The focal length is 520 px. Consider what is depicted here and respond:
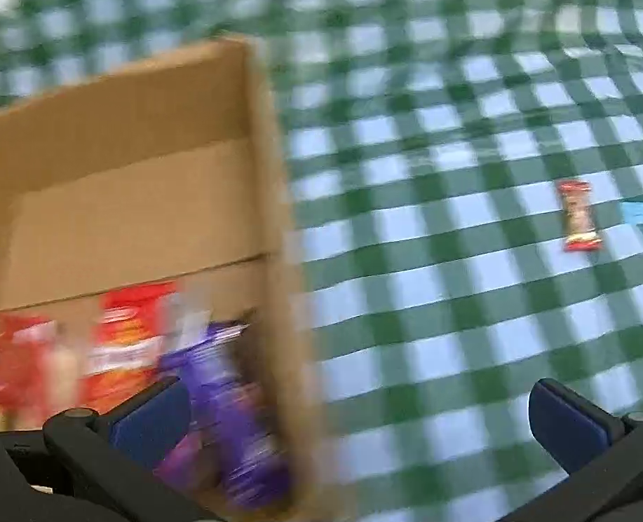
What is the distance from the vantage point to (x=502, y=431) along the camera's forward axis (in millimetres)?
311

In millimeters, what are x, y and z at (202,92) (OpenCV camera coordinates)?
(-96, -134, 395)

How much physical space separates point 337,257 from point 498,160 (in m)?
0.163

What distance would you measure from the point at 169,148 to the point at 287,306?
0.259 m

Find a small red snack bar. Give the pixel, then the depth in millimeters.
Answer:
(578, 225), 378 millimeters

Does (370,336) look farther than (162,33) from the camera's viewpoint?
No

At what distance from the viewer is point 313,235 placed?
418 millimetres

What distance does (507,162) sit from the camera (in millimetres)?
422

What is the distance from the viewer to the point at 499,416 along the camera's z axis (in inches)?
12.46

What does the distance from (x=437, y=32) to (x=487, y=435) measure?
1.222 feet

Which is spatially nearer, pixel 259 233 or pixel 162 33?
pixel 259 233

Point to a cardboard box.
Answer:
[266, 179]

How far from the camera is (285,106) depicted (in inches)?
19.12

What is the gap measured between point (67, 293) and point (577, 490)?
1.324 ft

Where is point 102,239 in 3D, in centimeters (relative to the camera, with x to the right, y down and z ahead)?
(-18.4, -1.7, 40.9)

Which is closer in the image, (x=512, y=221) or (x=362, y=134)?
(x=512, y=221)

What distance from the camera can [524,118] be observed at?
44.0cm

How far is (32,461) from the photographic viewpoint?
85 mm

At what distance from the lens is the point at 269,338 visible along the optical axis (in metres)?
0.343
